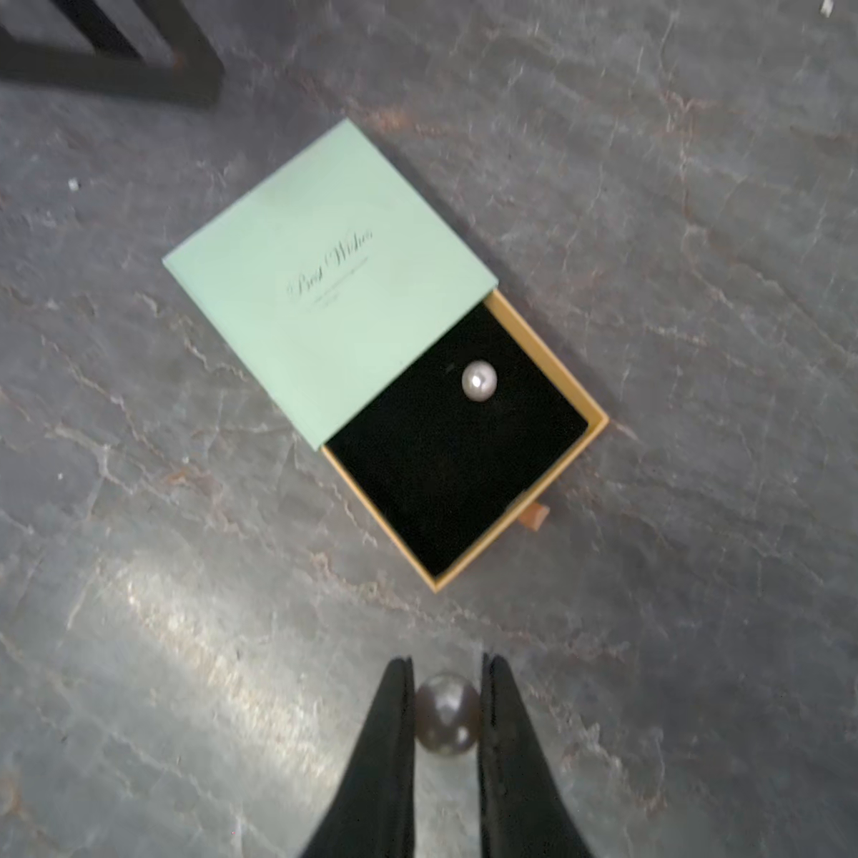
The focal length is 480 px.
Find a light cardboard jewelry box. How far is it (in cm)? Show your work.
Position in the image: (332, 278)
Endpoints: (257, 186), (526, 510)
Span in the image = √((526 - 257)² + (510 - 186)²) = 421 px
Real span ≈ 15.5 cm
Depth = focal length · real span / span in the image = 480 · 15.5 / 421 = 17.7 cm
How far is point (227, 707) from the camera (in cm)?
18.6
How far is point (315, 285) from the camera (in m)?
0.18
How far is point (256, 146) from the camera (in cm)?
23.2
